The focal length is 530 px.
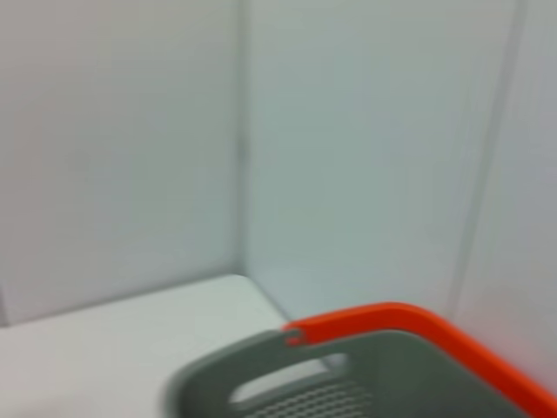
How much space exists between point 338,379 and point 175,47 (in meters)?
0.41

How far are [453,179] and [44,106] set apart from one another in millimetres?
440

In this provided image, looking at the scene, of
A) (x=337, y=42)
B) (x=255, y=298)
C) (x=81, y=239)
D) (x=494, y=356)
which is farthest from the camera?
(x=255, y=298)

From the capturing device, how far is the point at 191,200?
0.73 metres

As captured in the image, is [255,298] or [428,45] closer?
[428,45]

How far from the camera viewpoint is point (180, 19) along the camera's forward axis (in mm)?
615

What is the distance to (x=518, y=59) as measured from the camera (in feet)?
1.31

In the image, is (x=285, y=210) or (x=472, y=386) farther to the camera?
(x=285, y=210)

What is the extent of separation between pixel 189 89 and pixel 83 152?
0.15 metres

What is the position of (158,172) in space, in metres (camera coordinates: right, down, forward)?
(-0.163, -0.051, 0.687)

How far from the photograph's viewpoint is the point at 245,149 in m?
0.74

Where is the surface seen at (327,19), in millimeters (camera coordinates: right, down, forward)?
(47, -206, 569)

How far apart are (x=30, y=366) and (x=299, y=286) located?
0.35 meters

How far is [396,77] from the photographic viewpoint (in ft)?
1.65

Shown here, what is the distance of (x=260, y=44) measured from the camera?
68.6 centimetres

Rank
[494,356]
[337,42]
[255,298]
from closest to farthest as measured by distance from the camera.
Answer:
[494,356] → [337,42] → [255,298]

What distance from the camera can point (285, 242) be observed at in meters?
0.76

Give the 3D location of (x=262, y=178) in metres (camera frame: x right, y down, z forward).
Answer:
(-0.031, -0.048, 0.757)

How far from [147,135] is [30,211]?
164mm

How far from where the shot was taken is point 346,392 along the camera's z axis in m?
0.49

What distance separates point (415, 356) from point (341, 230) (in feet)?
0.62

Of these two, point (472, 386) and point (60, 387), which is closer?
point (472, 386)

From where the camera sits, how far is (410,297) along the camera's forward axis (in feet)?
1.80
